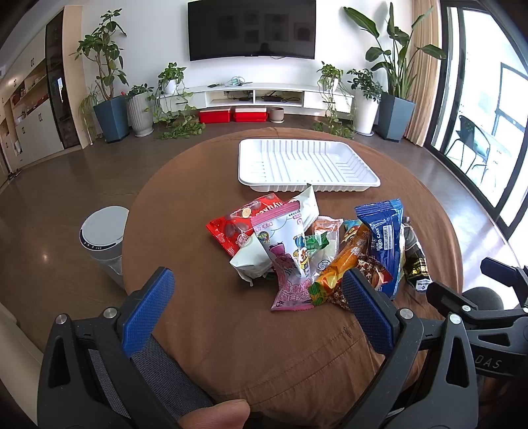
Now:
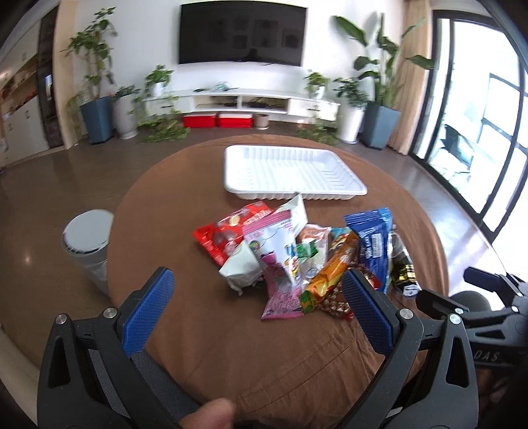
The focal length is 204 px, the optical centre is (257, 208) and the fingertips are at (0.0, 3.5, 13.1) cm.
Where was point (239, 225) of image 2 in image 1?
[250, 217]
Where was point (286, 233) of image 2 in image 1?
[295, 224]
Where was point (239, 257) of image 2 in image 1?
[249, 249]
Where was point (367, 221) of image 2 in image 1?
[377, 212]
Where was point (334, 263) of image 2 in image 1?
[344, 255]
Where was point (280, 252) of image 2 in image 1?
[289, 243]
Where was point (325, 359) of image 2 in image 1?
[333, 353]
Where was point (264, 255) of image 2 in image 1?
[273, 246]
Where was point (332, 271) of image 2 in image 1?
[342, 263]
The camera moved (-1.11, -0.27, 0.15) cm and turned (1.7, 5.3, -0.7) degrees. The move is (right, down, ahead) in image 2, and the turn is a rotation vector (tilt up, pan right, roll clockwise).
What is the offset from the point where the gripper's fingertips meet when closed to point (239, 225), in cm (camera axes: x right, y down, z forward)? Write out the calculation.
In image 1: (250, 217)
Lens distortion: small
Corrected for the turn = (250, 217) rotated by (-1.7, -5.3, 0.7) degrees = (231, 223)
Shift in x = 231 − 239 = -8 px, too small to triangulate
Depth ≈ 28.8 cm
Right of the camera ≈ -2.7 cm
Down from the camera ≈ 2.3 cm
Offset = (right, down, depth) − fingertips = (-2.7, 2.3, 28.8) − (0.0, 3.5, 13.1) = (-2.7, -1.2, 15.7) cm
Between the fingers? no
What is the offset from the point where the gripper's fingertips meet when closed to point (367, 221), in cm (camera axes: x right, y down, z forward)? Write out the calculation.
In image 1: (377, 212)
Lens distortion: too large to triangulate
Depth ≈ 24.2 cm
Right of the camera ≈ 14.4 cm
Down from the camera ≈ 1.7 cm
Offset = (right, down, depth) − fingertips = (14.4, 1.7, 24.2) − (0.0, 3.5, 13.1) = (14.4, -1.8, 11.1) cm
Between the fingers? no
